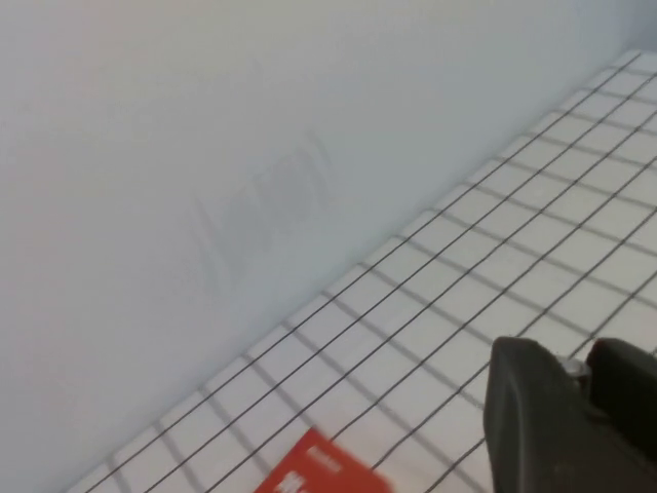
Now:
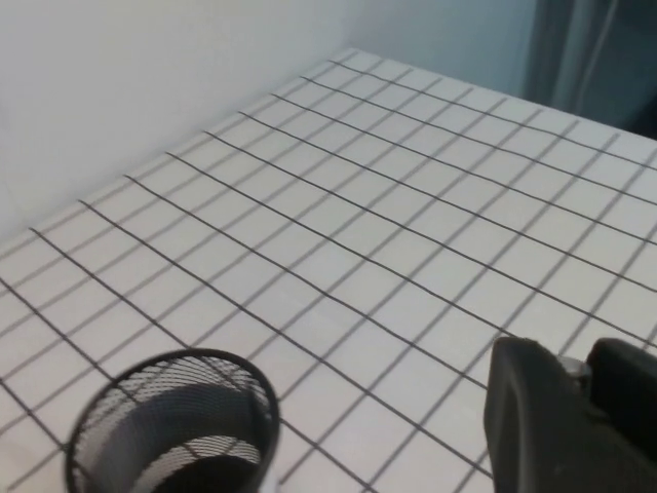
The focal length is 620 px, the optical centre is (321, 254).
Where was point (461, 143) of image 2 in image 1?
out of view
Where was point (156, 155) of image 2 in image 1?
[446, 188]
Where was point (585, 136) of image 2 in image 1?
out of view
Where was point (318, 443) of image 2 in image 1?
out of view
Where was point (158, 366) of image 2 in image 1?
hidden
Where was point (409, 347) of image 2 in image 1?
out of view
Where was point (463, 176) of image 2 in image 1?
out of view
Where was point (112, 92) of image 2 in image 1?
[411, 136]
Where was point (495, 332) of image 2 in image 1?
out of view
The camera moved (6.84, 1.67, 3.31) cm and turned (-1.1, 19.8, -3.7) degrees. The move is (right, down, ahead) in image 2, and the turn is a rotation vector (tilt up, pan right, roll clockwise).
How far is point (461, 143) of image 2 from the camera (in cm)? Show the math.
In image 1: out of view, so can't triangulate
Estimated depth ≈ 57.8 cm
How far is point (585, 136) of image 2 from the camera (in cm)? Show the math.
In image 1: out of view, so can't triangulate
Estimated depth ≈ 57.1 cm
